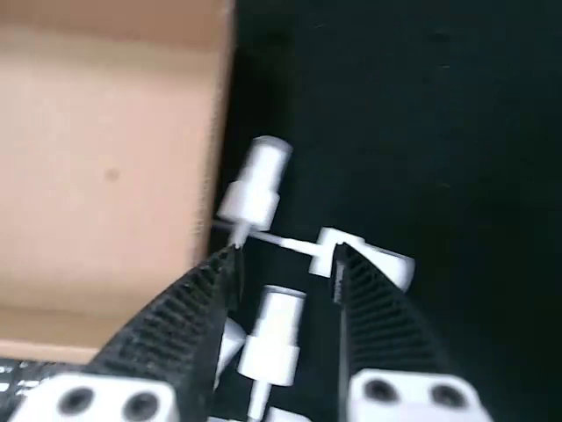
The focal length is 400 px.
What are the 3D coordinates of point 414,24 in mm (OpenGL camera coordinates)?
(75, 98, -215)

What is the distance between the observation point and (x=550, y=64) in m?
0.22

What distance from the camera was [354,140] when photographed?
0.21 metres

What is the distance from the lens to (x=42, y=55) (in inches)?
7.97

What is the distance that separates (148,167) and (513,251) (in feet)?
0.62

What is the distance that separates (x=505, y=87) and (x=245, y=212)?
154mm

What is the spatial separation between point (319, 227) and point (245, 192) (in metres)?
0.04

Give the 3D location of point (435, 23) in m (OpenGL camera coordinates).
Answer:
(0.086, 0.099, -0.215)

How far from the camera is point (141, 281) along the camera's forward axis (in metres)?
0.19

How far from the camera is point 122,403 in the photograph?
7.3cm

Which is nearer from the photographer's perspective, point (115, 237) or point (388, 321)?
point (388, 321)

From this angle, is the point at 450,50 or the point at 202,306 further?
the point at 450,50

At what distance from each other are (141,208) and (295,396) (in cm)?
11.7

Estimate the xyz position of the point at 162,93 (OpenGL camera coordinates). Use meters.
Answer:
(-0.057, 0.057, -0.202)

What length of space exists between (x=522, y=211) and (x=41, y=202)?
0.24 m

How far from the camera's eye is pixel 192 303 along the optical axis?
0.348 ft

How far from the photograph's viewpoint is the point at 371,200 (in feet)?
0.66

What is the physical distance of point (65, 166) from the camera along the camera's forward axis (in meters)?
0.20

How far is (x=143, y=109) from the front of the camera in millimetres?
201

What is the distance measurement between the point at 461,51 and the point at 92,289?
0.737 feet
